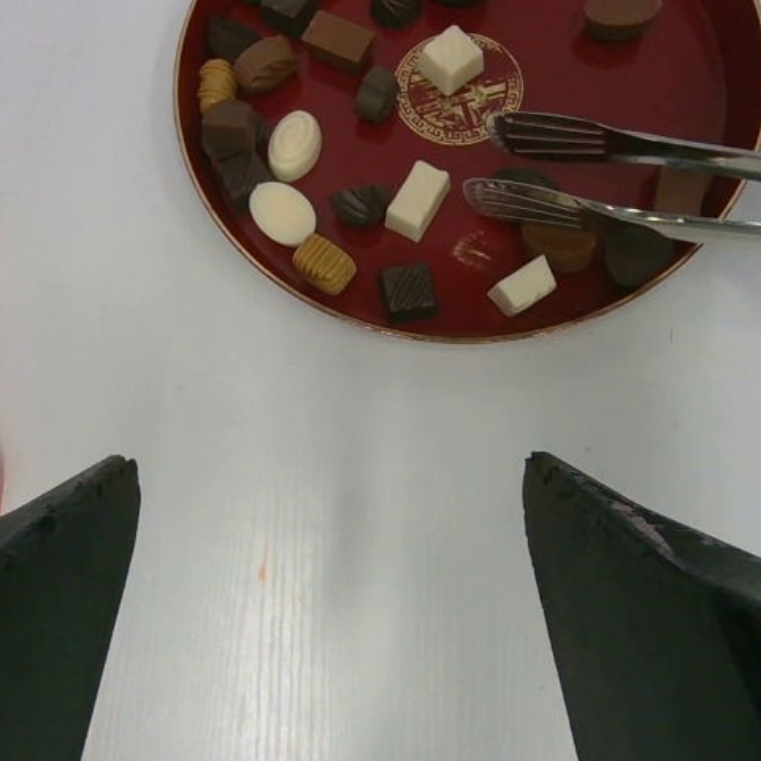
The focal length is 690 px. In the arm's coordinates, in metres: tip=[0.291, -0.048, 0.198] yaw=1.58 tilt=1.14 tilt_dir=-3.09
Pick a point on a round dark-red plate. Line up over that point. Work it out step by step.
Round dark-red plate: pixel (606, 95)
Spot straight below the gripper: (372, 520)
Gap right in the picture ≈ 0.130 m
Gap up in the picture ≈ 0.220 m
Picture right, in the arm's axes = (cos(yaw), sin(yaw)) = (cos(1.58), sin(1.58)) = (-0.009, 1.000)
Picture up, in the arm's axes = (-sin(yaw), cos(yaw)) = (-1.000, -0.009)
Move = gap right × picture right + gap up × picture up = 0.130 × (-0.009, 1.000) + 0.220 × (-1.000, -0.009) = (-0.221, 0.128) m
Goal = tip + move = (0.291, -0.048) + (-0.221, 0.128) = (0.070, 0.080) m
Distance to move = √((-0.221)² + 0.128²) = 0.255 m
Lined up before the move (within 0.02 m)? 0.255 ≥ 0.02, so no
